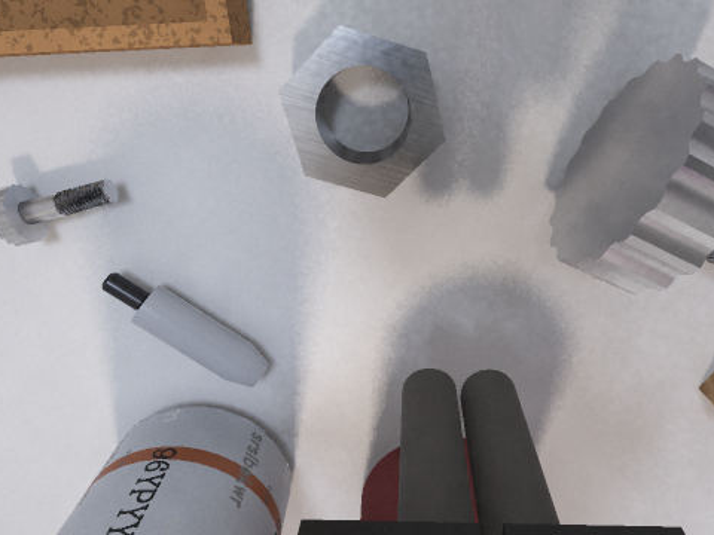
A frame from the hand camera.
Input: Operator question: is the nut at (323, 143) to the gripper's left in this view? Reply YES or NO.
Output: YES
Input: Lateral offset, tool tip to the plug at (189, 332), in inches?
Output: left 2.6
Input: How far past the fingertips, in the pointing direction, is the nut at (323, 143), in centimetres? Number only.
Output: 3.0
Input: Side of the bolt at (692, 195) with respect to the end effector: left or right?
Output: right
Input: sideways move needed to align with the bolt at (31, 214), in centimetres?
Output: left 9.9
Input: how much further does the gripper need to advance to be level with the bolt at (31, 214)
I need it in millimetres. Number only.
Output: 34
